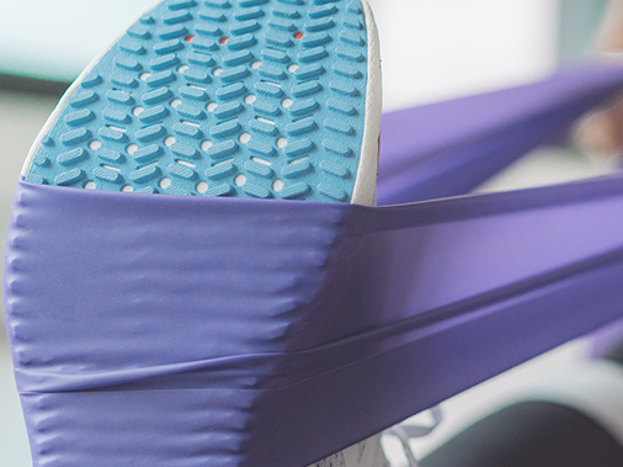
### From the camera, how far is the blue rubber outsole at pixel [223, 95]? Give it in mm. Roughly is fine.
Roughly 398 mm from the viewpoint.

